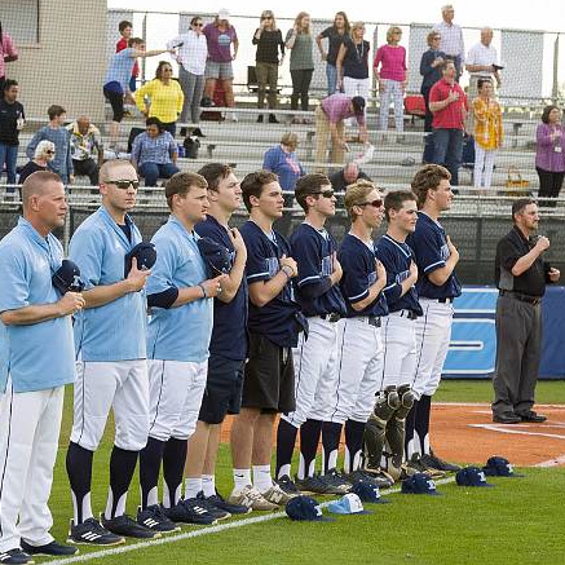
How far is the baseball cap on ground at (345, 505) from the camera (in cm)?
976.6
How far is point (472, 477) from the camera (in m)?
11.094
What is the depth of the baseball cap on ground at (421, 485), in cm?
1074.2
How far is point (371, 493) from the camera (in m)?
10.344
